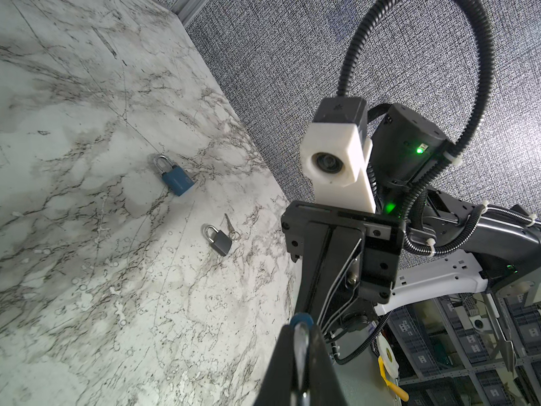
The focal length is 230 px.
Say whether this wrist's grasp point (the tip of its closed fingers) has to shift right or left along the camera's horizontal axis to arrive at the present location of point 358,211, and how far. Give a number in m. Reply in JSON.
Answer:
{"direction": "right", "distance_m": 0.062}

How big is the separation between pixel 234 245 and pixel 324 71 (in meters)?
0.50

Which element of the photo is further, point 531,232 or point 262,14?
point 262,14

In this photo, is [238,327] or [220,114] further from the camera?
[220,114]

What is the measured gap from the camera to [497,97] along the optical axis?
1.626 feet

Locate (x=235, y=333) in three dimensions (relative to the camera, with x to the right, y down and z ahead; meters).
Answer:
(-0.048, 0.175, 0.331)

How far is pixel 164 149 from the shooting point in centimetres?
38.6

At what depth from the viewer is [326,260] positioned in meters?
0.15

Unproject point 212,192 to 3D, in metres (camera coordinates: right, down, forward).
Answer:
(-0.101, -0.016, 0.428)

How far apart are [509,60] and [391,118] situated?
57.3 centimetres

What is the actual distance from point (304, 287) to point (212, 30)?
754 millimetres

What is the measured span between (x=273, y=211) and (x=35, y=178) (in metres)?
0.41

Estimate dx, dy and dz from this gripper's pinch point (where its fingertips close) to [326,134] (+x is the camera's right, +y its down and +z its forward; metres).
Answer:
(0.022, -0.090, 0.036)

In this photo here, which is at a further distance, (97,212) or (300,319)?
(97,212)

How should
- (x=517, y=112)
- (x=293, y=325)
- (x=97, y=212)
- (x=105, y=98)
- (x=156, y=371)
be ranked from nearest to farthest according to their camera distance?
1. (x=293, y=325)
2. (x=156, y=371)
3. (x=97, y=212)
4. (x=105, y=98)
5. (x=517, y=112)

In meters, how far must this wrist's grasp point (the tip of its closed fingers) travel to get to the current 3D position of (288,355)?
0.02

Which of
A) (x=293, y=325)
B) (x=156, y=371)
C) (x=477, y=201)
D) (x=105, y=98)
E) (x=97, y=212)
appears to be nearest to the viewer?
(x=293, y=325)

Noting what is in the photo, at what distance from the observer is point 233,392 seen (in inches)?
11.38

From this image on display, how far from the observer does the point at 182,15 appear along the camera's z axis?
2.153 ft

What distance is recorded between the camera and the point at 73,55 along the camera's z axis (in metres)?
0.34

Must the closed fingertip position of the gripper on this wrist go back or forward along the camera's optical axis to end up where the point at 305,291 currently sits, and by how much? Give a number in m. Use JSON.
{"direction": "forward", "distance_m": 0.055}

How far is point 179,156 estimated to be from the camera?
0.40 metres

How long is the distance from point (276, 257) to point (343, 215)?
0.34m

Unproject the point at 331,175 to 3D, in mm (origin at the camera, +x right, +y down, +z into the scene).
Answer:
(40, -16, 141)

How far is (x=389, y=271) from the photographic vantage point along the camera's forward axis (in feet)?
0.56

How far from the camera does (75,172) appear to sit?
0.888 feet

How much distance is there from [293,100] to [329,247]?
589mm
